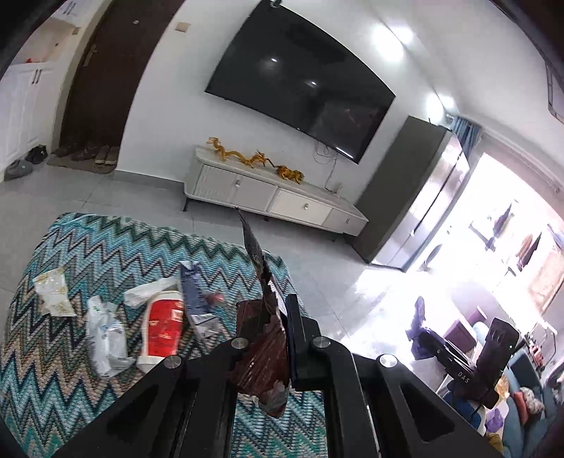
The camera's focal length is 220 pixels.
**Question:** Please verify whether the lens is less than 0.14 metres from the dark red bag near (263, 338). True or false?
**Answer:** true

**Question:** How far are the white crumpled bag near (106, 335) and the spot at pixel (256, 114) from each other? Answer in a sentence.
**Answer:** From the white crumpled bag near (106, 335) to the spot at pixel (256, 114) it is 1.608 metres.

**Question:** Can you tell how far the red pouch near (164, 326) is from the camera? Answer in a sentence.
**Answer:** The distance from the camera to the red pouch near (164, 326) is 0.241 metres.

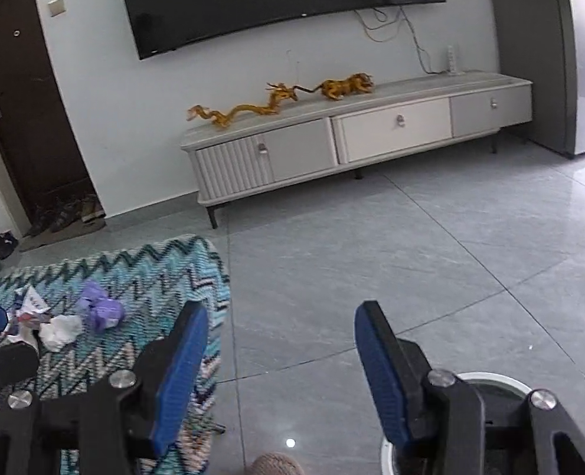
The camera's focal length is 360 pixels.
**Question:** Please verify whether the lens is less than 0.2 metres from the table near (169, 283). True or false?
**Answer:** false

**Question:** How far are the low TV cabinet near (346, 141) and the bin near (500, 379) from each other? Answer in a sentence.
**Answer:** From the low TV cabinet near (346, 141) to the bin near (500, 379) it is 1.261 metres.

**Question:** Can you tell how far the spot at pixel (490, 88) is from the camera? Answer in a sentence.
**Answer:** The distance from the camera to the spot at pixel (490, 88) is 1.493 metres.

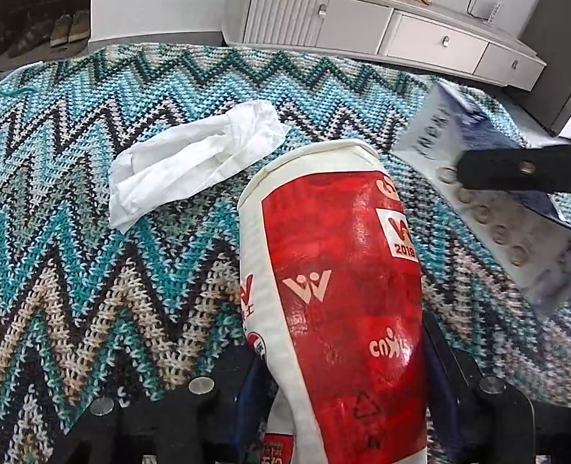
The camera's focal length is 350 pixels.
**Question:** Please verify whether the lens is less than 0.03 metres from the spot at pixel (511, 411). True or false?
**Answer:** false

**Question:** How far are the spot at pixel (194, 32) and the crushed red-and-white paper cup near (335, 290) from each other? Answer in a sentence.
**Answer:** From the spot at pixel (194, 32) to the crushed red-and-white paper cup near (335, 290) it is 1.547 metres.

**Question:** Can you tell how far the crushed red-and-white paper cup near (335, 290) is from the camera? Answer in a sentence.
**Answer:** The distance from the camera to the crushed red-and-white paper cup near (335, 290) is 0.094 metres.

